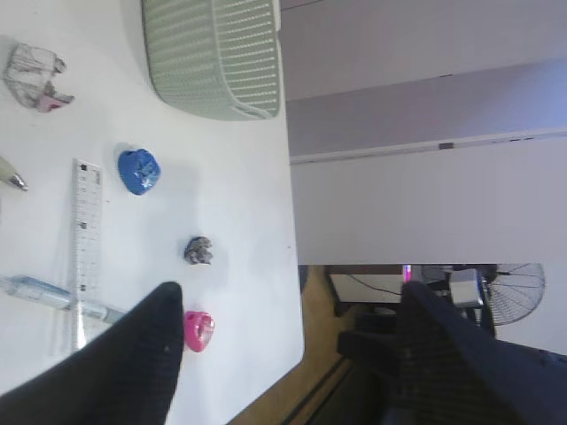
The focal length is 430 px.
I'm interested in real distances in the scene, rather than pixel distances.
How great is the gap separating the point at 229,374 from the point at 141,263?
209 millimetres

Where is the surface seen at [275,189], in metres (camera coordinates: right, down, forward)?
(-0.016, -0.015, 0.730)

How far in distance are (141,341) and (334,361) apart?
297.8 centimetres

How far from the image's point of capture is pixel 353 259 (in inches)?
57.26

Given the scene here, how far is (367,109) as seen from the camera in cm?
143.0

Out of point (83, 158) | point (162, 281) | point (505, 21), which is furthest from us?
point (505, 21)

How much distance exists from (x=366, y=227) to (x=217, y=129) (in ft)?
3.041

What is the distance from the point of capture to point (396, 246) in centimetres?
137.8

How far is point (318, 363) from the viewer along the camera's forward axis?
2580mm

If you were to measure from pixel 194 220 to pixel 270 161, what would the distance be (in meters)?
0.249

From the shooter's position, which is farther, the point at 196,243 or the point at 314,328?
the point at 314,328

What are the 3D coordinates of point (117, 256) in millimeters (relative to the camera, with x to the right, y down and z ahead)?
(-149, 52, 390)

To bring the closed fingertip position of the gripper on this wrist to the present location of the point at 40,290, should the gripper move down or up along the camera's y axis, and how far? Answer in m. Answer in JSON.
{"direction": "down", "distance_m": 0.034}

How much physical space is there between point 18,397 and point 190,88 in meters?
0.407

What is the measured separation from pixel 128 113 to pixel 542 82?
3.901ft

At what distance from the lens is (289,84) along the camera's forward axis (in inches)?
59.99

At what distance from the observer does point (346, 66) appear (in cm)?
142.9

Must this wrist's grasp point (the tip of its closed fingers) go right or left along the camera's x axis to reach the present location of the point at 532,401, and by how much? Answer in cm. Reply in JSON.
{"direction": "right", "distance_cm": 3.5}

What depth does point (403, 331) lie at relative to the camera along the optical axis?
0.378 ft

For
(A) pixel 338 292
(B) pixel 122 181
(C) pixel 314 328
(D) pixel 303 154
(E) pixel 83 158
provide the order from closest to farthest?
(E) pixel 83 158 < (B) pixel 122 181 < (D) pixel 303 154 < (C) pixel 314 328 < (A) pixel 338 292

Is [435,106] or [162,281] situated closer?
[162,281]

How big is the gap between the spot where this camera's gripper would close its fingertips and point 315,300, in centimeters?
260.7

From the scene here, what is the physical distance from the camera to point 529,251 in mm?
1212

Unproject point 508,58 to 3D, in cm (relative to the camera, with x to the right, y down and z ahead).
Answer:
(63.1, -39.3, 124.3)

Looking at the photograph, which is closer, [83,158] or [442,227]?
[83,158]

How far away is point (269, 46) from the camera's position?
536 mm

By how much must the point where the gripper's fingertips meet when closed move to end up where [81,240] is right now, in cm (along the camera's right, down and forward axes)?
(-16.4, 0.2, 23.1)
